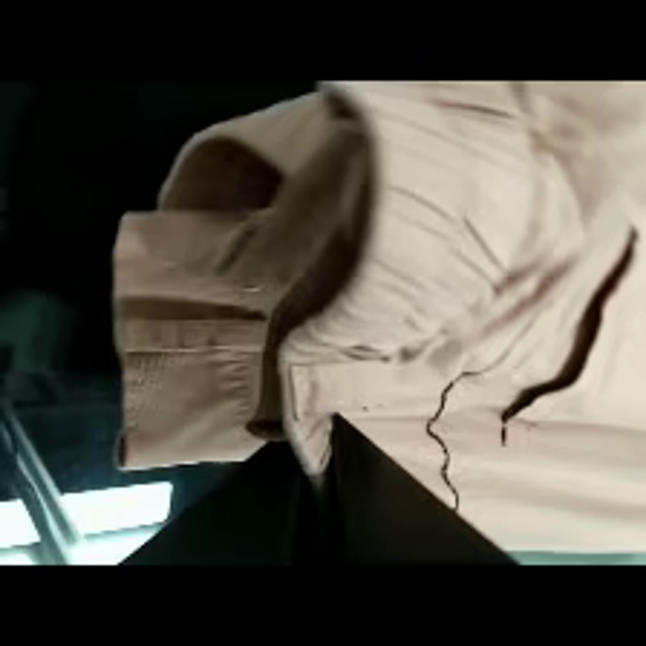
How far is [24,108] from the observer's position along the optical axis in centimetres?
16.9
